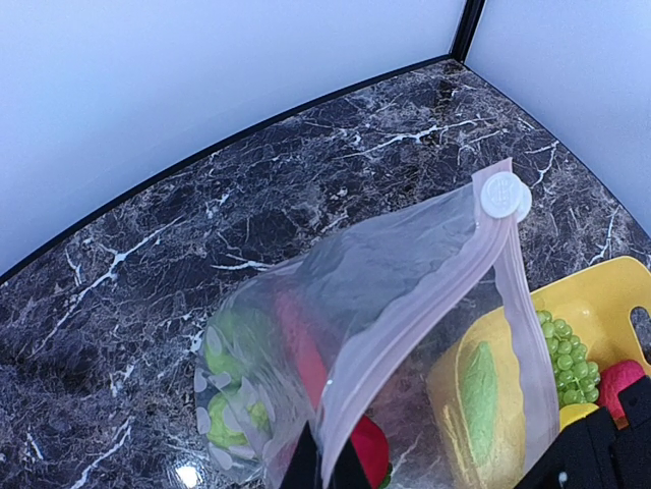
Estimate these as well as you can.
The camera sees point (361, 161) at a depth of 0.491 metres.
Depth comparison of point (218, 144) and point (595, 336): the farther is point (218, 144).
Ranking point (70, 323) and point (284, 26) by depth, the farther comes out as point (284, 26).
